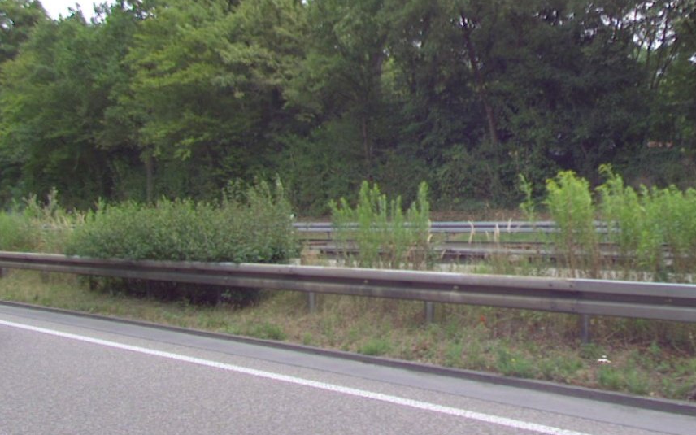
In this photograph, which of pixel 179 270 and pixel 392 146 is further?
pixel 392 146

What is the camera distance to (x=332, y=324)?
9440 mm

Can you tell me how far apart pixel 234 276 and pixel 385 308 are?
2.37m

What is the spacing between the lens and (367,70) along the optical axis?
118ft

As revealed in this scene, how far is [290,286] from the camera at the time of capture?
10.0m

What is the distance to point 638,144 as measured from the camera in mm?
27588

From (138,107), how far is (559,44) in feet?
74.4

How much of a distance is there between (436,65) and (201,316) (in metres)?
20.0

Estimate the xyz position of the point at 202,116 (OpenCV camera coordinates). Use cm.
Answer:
(-715, -487, 4145)

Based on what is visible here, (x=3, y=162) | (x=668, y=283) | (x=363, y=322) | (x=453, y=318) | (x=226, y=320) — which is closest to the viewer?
(x=668, y=283)

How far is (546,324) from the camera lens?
8.28 metres

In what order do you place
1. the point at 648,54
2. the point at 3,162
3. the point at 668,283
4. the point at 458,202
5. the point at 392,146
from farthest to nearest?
the point at 3,162, the point at 392,146, the point at 458,202, the point at 648,54, the point at 668,283

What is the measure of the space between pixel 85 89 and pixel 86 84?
0.38 metres

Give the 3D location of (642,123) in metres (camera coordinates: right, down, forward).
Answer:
(10.23, -3.16, 27.15)

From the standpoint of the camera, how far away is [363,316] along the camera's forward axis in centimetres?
965

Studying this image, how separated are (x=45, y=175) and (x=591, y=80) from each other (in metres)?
46.8

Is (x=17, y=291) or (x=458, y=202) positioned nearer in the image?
(x=17, y=291)

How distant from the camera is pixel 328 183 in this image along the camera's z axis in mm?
36343

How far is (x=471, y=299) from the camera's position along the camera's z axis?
7921 millimetres

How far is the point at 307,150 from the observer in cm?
4063

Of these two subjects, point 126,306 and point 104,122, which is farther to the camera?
point 104,122

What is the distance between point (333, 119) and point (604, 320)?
3647 cm

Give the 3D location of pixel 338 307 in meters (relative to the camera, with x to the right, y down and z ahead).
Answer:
(-0.10, 1.09, 10.18)
